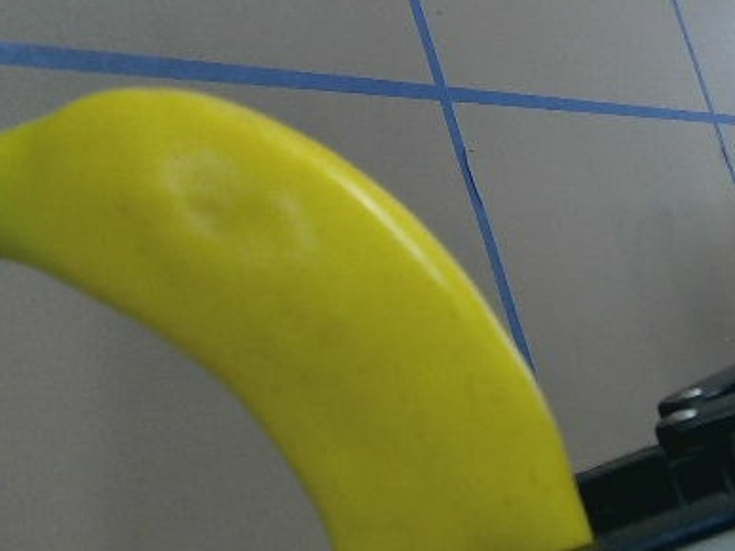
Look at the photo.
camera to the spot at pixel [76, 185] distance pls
It's 12.8cm away.
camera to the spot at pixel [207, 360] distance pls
It's 12.7cm away.
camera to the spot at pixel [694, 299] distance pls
It's 69.3cm away.
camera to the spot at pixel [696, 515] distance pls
It's 10.3cm away.
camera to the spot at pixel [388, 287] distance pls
It's 12.2cm away.
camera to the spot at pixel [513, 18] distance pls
It's 63.5cm away.
